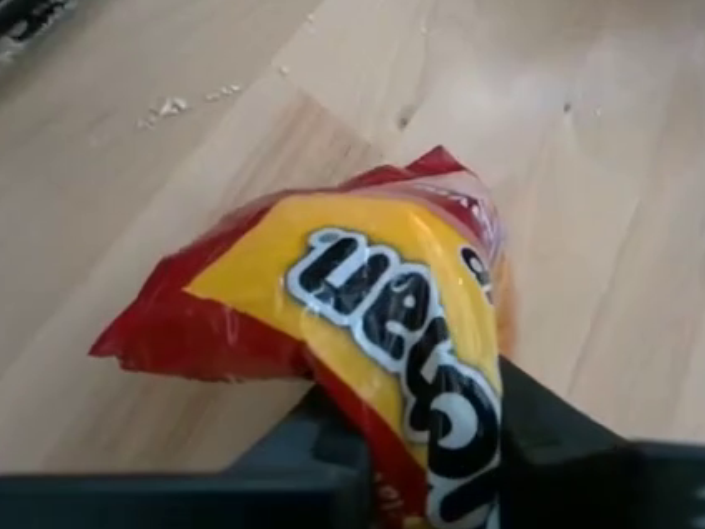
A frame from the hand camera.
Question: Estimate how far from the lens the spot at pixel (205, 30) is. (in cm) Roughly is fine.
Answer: 16 cm

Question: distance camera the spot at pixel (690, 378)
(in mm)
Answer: 201 mm

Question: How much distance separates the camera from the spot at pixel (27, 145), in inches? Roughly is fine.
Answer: 5 in

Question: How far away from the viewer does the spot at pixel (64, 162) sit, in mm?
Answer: 139 mm

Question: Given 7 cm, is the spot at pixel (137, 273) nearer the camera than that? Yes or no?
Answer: no

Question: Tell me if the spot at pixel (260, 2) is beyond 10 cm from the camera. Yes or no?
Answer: yes

